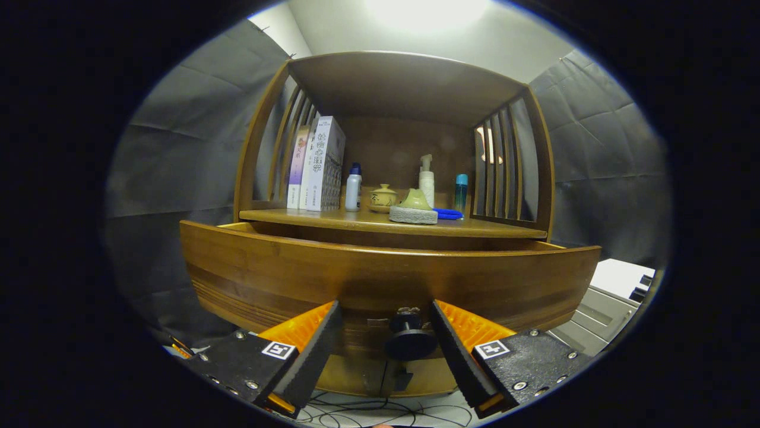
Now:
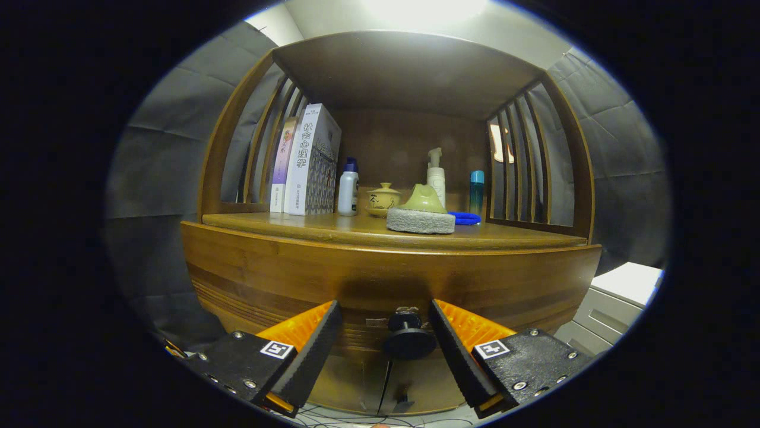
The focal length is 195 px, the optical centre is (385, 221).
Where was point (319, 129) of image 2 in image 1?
[330, 139]
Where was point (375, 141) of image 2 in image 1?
[375, 146]
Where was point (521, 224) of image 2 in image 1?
[497, 220]
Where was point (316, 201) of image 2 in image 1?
[327, 199]
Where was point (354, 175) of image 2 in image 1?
[358, 177]
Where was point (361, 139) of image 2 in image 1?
[363, 145]
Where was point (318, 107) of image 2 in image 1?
[329, 119]
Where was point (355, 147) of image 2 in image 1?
[358, 153]
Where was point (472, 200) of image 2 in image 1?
[457, 199]
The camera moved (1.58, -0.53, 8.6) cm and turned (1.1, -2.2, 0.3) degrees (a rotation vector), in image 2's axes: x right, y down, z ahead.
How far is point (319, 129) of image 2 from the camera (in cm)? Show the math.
Match in image 1: (330, 139)
Lens distortion: too large to triangulate
Estimated depth ≈ 31.1 cm
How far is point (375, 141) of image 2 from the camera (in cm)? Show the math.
Match in image 1: (375, 146)
Lens distortion: too large to triangulate
Estimated depth ≈ 49.8 cm
